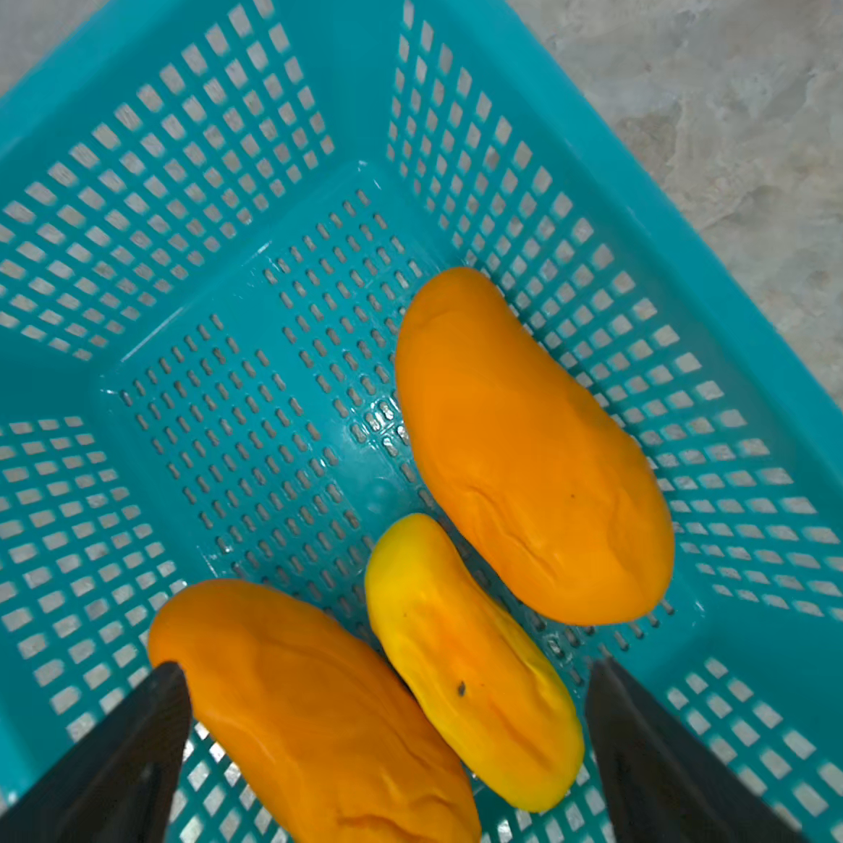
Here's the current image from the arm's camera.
The teal basket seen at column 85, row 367 sits 240 mm from the gripper's fingertips.
